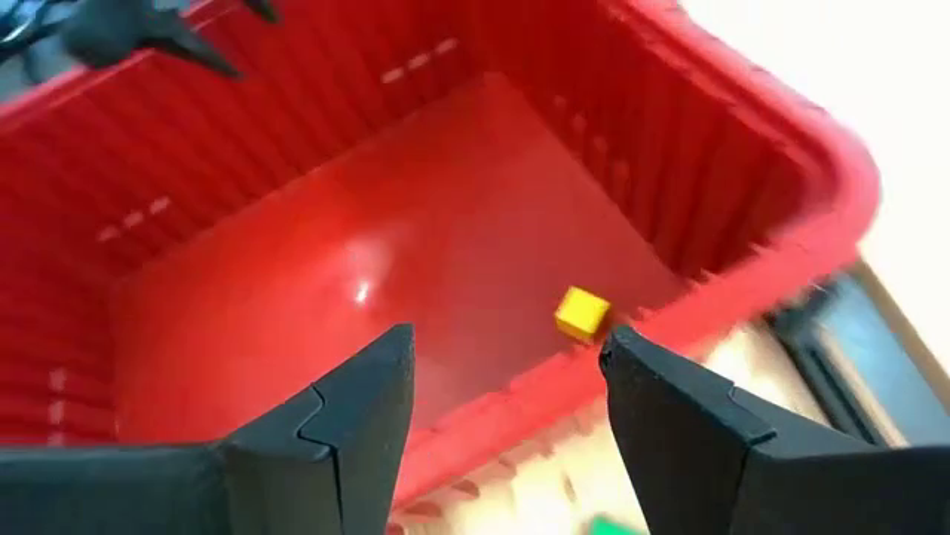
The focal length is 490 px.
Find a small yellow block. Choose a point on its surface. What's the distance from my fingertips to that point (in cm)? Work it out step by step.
Where the fingertips would meet: at (520, 348), depth ≈ 10.9 cm
Small yellow block: at (582, 311), depth ≈ 35.3 cm
Ahead = object depth - fingertip depth = 35.3 - 10.9 = 24.4 cm
Right of the fingertips ≈ 6.9 cm
Down from the fingertips ≈ 1.4 cm
Straight-line distance = √(ahead² + right² + down²) = √(24.4² + 6.9² + 1.4²) = 25.4 cm
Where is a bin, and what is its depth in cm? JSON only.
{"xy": [469, 155], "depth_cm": 47.2}
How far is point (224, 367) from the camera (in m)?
0.44
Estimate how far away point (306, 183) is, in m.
0.50
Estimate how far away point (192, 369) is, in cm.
44.4
